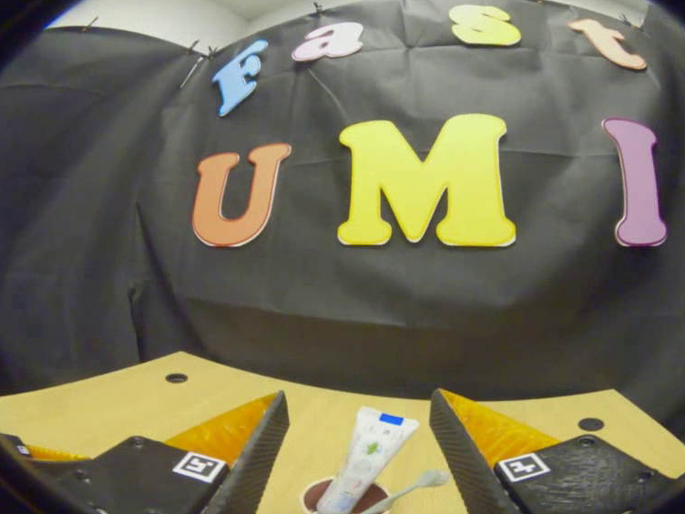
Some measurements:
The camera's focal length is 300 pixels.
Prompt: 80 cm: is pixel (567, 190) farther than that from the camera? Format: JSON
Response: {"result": false}

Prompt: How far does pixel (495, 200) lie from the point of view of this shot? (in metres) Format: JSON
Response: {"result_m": 0.469}

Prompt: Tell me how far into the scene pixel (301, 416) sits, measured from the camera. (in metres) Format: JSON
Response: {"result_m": 0.422}

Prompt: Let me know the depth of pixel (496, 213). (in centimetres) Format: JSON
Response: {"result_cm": 46.5}

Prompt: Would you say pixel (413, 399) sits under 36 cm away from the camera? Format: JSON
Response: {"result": false}

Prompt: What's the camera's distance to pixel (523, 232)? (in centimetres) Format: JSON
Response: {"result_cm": 43.9}

